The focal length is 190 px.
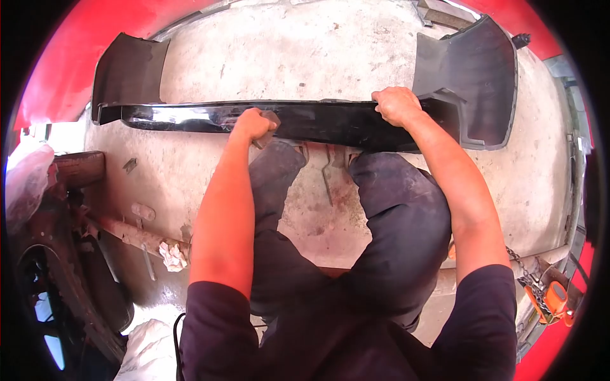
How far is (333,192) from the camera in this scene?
76.0 centimetres

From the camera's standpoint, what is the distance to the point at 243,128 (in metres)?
0.34

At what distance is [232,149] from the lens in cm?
31.2

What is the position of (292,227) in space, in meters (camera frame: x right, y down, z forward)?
(-0.044, 0.120, 0.816)

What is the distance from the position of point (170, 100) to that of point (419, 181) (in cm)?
120.0

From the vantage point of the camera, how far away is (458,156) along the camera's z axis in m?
0.22

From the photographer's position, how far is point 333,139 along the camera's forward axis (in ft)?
1.72

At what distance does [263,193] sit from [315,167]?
36.4 centimetres

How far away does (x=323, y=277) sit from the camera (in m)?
0.43

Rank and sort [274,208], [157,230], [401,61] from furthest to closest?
[157,230], [401,61], [274,208]

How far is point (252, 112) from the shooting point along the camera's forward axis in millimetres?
380

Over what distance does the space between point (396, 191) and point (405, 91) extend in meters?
0.22

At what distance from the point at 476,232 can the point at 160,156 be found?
50.42 inches

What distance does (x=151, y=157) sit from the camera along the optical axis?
0.89 metres

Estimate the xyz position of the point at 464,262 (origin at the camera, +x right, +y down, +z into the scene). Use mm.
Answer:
(207, 81, 172)

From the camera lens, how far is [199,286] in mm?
191

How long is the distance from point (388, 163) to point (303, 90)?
1.667ft

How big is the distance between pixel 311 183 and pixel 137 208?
43.30 inches

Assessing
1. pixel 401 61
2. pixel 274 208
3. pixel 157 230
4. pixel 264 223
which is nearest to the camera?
pixel 264 223

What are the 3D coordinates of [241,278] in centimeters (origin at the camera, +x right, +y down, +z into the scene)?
(-8.0, 10.5, 23.2)

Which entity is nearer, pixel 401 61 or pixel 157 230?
pixel 401 61

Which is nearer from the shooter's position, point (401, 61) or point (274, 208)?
point (274, 208)
